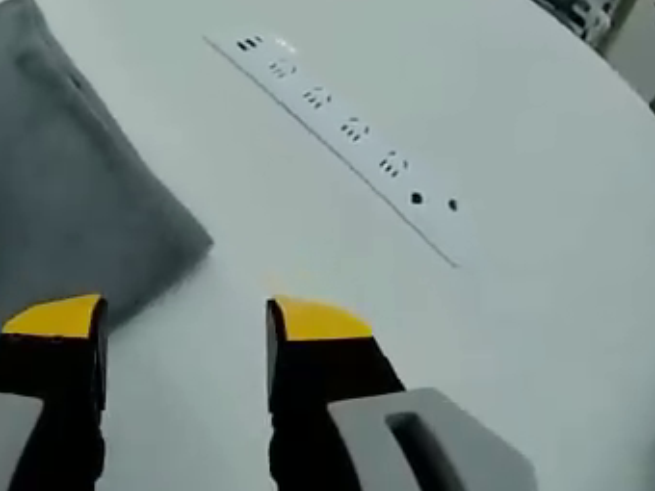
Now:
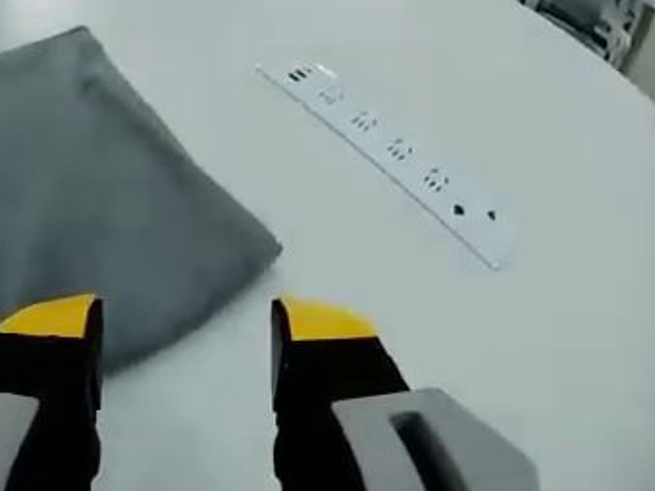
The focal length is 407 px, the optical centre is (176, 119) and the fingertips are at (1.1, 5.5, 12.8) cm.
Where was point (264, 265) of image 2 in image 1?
[196, 257]
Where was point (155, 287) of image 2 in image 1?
[83, 276]
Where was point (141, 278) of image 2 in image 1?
[69, 266]
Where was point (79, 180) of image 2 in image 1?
[10, 160]
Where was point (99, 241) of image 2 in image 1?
[27, 226]
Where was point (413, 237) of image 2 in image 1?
[367, 227]
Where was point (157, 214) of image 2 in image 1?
[87, 199]
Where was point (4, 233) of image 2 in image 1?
out of view
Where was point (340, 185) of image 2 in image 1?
[285, 168]
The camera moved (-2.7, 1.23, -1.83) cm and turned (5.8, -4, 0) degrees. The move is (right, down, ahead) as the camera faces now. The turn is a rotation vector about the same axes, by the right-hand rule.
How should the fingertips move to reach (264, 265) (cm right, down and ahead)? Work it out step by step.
In image 1: (196, 257)
Lens distortion: too large to triangulate
Depth ≈ 24.2 cm
Right of the camera ≈ 5.6 cm
Down from the camera ≈ 9.3 cm
Offset = (right, down, depth) - fingertips = (5.6, 9.3, 24.2) - (1.1, 5.5, 12.8) = (4.5, 3.8, 11.4) cm
Between the fingers? no
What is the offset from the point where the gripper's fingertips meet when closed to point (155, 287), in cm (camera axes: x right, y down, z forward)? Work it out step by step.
In image 1: (83, 276)
Lens distortion: too large to triangulate
Depth ≈ 23.5 cm
Right of the camera ≈ -1.3 cm
Down from the camera ≈ 10.4 cm
Offset = (right, down, depth) - fingertips = (-1.3, 10.4, 23.5) - (1.1, 5.5, 12.8) = (-2.4, 4.9, 10.7) cm
Between the fingers? no
